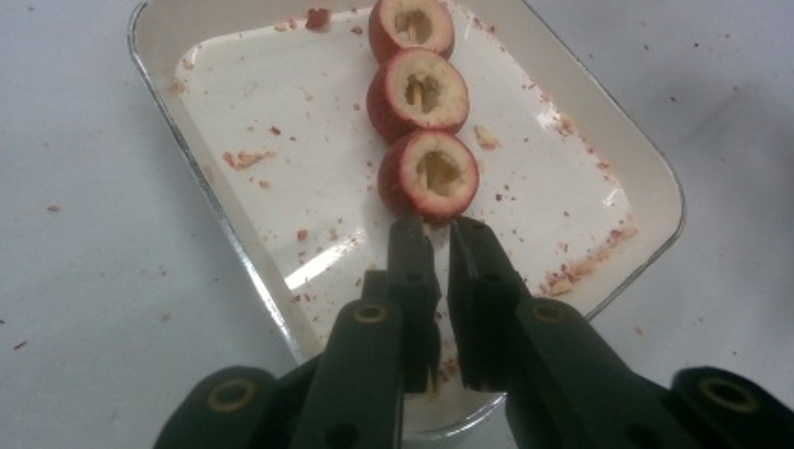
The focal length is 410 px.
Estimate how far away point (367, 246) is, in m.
0.119
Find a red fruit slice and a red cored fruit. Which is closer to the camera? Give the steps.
Red fruit slice: pixel (409, 23), depth ~ 13.8 cm
Red cored fruit: pixel (427, 174), depth ~ 11.3 cm
Compare the depths: 11.3 < 13.8
Closer to the camera: red cored fruit
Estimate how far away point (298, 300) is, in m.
0.106
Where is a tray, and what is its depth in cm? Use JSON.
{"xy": [257, 81], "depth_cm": 13.3}
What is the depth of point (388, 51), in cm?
13.4
